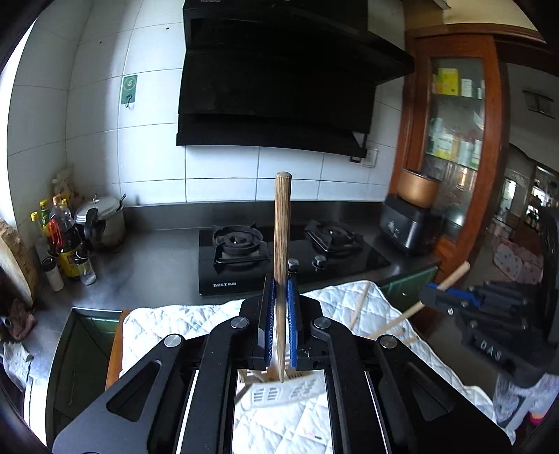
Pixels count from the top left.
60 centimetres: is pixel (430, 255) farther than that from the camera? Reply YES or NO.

YES

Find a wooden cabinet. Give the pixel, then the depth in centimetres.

(454, 140), 81.5 centimetres

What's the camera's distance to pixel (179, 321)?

44.5 centimetres

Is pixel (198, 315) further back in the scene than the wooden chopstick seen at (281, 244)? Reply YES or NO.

YES

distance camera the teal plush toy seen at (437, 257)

I can't spot any teal plush toy.

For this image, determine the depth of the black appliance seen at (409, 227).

85.6 centimetres

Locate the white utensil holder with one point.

(280, 393)

